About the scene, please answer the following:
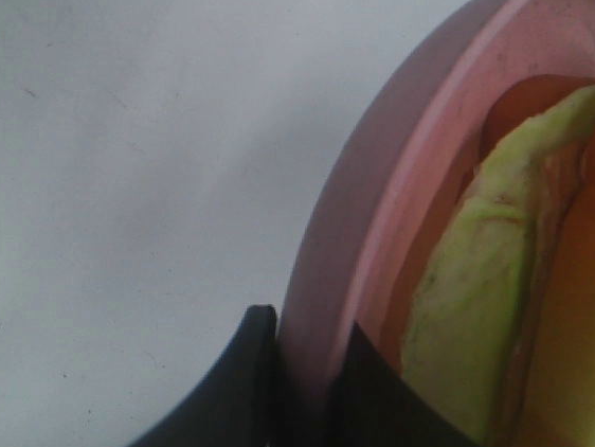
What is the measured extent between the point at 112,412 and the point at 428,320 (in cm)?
23.2

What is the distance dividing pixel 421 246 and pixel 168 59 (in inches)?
8.64

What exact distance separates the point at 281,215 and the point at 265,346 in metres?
0.264

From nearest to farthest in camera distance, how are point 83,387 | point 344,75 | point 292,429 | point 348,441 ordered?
1. point 348,441
2. point 292,429
3. point 83,387
4. point 344,75

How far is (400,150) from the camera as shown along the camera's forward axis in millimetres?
94

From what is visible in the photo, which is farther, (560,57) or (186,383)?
(186,383)

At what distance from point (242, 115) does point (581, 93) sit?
22.5cm

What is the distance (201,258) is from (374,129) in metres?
0.239

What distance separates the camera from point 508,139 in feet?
0.464

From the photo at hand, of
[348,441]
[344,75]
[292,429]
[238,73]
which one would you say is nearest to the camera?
[348,441]

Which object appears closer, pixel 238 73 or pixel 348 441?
pixel 348 441

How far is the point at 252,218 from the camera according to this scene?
0.347 metres

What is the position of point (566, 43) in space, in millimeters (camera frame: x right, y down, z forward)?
(80, -53, 158)

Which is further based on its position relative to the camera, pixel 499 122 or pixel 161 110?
pixel 161 110

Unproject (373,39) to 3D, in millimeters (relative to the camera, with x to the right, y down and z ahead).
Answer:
(56, -137, 391)

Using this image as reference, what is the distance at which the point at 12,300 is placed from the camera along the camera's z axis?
273mm

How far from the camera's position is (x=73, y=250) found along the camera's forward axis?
0.287m

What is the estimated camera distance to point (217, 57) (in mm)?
322

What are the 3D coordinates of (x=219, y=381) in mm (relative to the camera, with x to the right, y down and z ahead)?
(-12, 25, 84)

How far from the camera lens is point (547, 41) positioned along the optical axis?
154 millimetres

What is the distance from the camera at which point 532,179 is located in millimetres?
142

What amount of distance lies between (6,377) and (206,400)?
0.804ft

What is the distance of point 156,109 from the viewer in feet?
0.999
